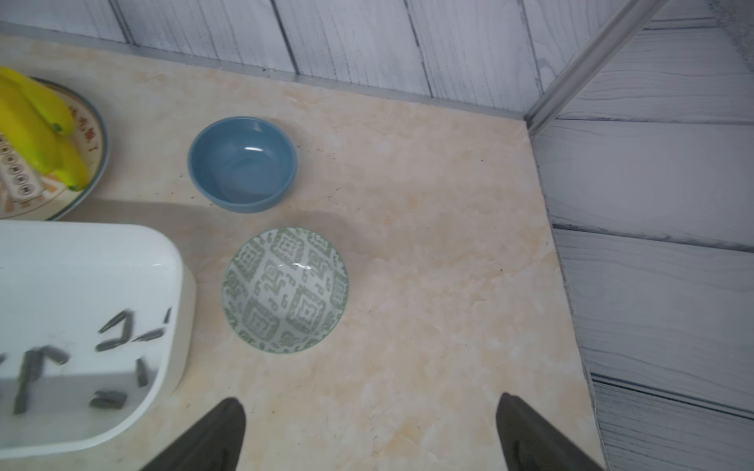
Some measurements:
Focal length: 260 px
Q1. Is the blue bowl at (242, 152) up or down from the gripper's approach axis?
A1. It's up in the gripper's frame.

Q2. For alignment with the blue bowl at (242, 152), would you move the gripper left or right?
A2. Easy: left.

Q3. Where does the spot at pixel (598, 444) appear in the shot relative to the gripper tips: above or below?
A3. In the shot, the spot at pixel (598, 444) is below the gripper tips.

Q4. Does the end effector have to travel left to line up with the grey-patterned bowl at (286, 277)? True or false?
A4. True.

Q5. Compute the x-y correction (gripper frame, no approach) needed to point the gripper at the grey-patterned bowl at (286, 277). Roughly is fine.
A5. You'd move 10 centimeters left and 8 centimeters down.

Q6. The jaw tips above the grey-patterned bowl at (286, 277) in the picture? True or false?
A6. False.

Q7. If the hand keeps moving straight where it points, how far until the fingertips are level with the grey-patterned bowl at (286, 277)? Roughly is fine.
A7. Looks like 19 centimeters.

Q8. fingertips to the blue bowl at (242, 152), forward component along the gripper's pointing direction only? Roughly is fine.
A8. That'd be 30 centimeters.

